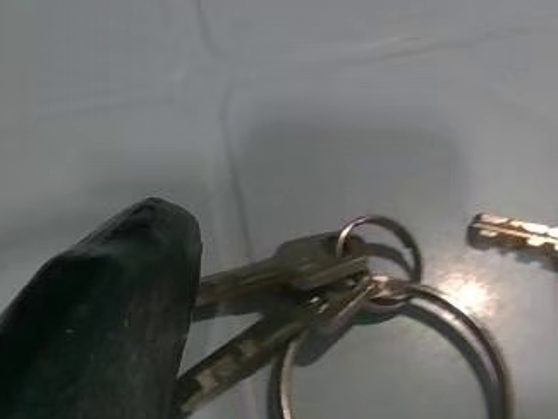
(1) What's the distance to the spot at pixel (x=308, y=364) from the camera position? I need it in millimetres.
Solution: 116 mm.
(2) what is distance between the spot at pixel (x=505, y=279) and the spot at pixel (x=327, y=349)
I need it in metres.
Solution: 0.037 m.
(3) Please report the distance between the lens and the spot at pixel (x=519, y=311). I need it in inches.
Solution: 4.9 in.
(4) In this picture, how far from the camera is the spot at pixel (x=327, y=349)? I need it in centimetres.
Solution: 11.8 cm.
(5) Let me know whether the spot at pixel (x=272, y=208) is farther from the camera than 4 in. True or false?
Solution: True.
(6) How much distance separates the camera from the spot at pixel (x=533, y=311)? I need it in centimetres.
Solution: 12.4 cm.
